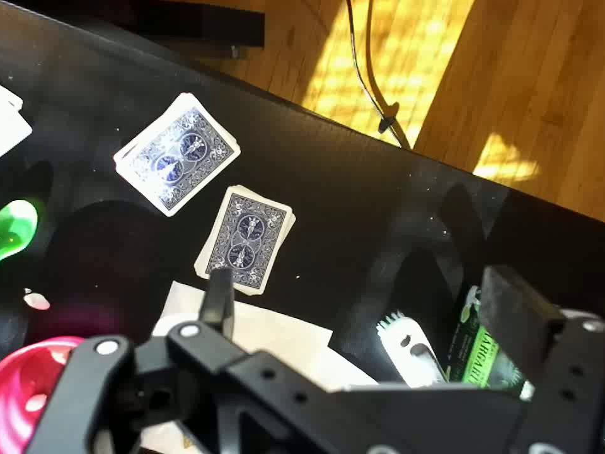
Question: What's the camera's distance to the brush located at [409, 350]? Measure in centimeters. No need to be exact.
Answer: 44 centimeters

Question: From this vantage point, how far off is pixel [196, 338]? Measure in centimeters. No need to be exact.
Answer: 11 centimeters

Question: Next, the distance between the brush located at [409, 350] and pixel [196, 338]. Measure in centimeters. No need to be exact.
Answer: 37 centimeters

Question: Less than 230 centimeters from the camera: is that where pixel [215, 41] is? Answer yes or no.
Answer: Yes

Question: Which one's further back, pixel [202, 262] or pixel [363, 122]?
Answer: Pixel [363, 122]

